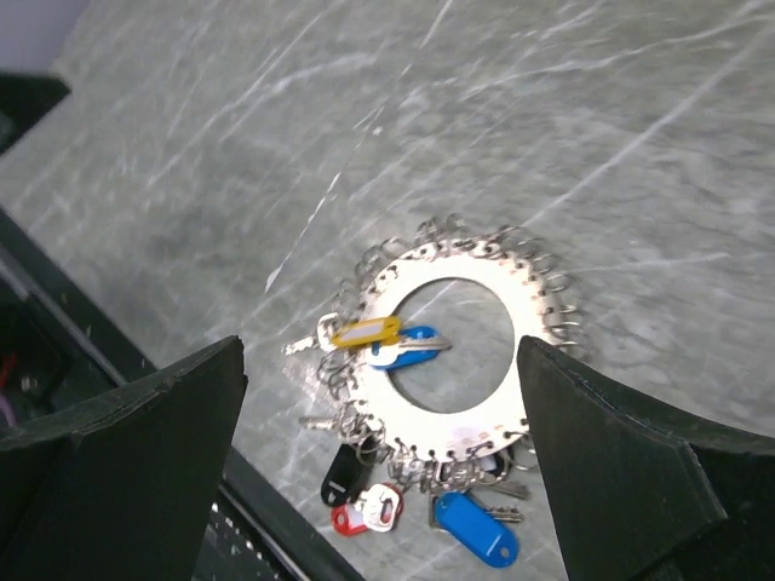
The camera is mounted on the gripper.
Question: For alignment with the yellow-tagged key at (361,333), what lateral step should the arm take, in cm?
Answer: left: 1.8cm

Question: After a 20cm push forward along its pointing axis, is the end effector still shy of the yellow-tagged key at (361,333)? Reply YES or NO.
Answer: NO

